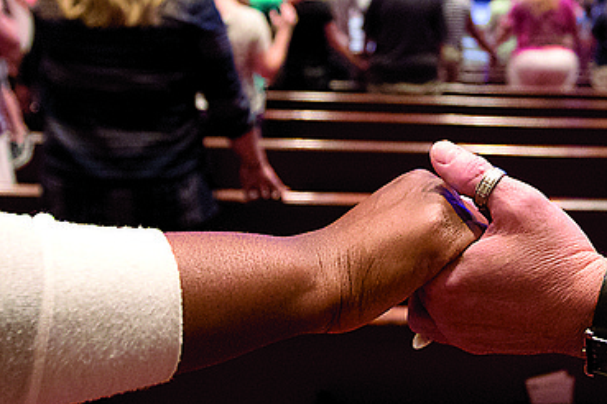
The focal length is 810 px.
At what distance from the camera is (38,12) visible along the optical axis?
1.90 m

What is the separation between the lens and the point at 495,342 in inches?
44.7

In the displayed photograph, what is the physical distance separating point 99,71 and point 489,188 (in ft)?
3.42

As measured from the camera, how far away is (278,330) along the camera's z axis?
96cm

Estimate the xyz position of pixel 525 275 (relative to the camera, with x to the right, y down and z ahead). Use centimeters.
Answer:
(30, 10, 109)

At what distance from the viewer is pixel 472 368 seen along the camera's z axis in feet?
5.84

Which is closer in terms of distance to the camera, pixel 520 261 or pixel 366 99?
pixel 520 261

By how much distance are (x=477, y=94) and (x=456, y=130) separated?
130 cm

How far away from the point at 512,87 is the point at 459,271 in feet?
13.9

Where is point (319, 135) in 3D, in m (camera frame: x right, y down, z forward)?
(0.08, -0.33, 3.97)

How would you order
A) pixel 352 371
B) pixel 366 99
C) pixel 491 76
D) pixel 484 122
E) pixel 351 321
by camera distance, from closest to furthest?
pixel 351 321, pixel 352 371, pixel 484 122, pixel 366 99, pixel 491 76

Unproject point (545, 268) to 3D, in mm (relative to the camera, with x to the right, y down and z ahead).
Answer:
(328, 92, 1078)

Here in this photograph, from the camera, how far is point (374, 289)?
1.09 m

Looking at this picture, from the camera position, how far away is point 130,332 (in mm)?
772

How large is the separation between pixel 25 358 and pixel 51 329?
29mm

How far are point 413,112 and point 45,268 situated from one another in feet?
12.3

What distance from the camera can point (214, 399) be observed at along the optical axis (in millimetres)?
1857

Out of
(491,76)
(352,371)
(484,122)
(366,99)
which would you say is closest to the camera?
(352,371)

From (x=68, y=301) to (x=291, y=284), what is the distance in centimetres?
30

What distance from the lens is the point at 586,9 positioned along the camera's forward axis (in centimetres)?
772

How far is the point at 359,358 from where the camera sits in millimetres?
1796

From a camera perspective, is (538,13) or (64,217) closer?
(64,217)

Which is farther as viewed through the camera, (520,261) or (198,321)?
(520,261)
